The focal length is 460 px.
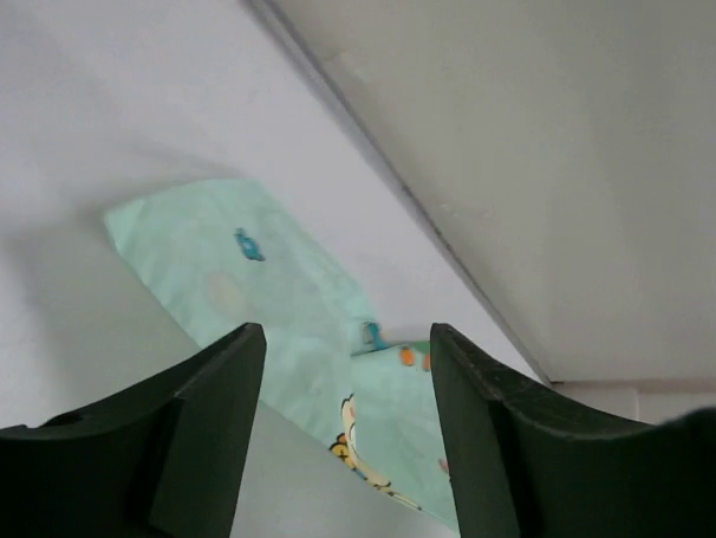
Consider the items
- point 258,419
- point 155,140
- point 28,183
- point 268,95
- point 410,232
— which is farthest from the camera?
point 410,232

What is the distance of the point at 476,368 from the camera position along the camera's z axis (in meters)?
0.101

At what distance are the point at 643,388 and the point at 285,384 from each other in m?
0.795

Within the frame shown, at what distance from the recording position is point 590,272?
643 mm

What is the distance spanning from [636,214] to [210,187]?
0.473 metres

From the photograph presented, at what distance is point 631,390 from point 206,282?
87.1 centimetres

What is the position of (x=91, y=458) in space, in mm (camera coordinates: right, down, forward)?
(-33, 23, 56)

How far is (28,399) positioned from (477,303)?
1.878 feet

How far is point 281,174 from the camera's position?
41.4 cm

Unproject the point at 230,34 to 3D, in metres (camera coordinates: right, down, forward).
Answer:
(-0.107, -0.196, 0.391)

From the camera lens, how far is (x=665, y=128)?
437 mm

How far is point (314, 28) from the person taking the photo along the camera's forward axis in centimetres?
45.3

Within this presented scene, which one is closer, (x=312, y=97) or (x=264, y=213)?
(x=264, y=213)

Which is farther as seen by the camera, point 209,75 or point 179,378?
point 209,75

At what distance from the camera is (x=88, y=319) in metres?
0.275

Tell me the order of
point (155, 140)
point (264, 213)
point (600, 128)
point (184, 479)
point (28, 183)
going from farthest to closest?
1. point (600, 128)
2. point (264, 213)
3. point (155, 140)
4. point (28, 183)
5. point (184, 479)

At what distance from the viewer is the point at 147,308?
0.304 metres

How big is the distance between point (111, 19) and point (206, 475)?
1.081 ft

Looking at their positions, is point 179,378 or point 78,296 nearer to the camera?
point 179,378

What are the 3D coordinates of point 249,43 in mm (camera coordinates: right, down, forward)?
(-94, -197, 407)

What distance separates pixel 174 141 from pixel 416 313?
33.3cm

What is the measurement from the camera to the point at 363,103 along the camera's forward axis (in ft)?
1.673

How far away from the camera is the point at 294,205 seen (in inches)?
16.56
